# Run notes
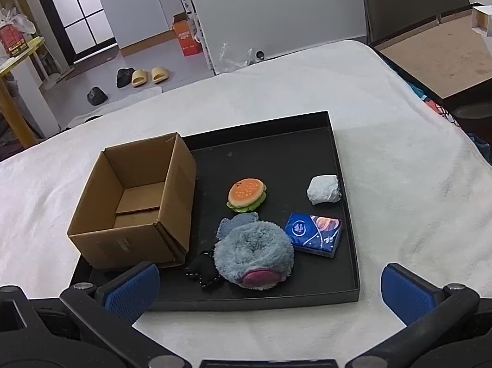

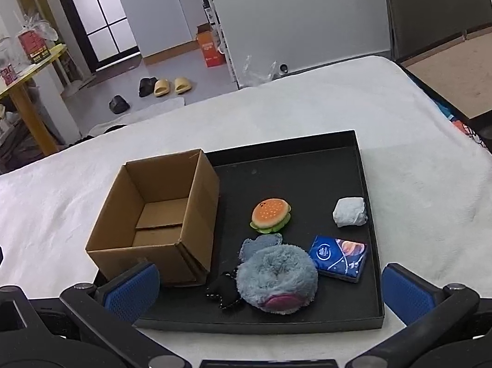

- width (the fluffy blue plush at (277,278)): 97 mm
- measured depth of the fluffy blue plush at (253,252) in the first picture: 418 mm
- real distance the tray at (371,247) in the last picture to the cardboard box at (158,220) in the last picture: 351 mm
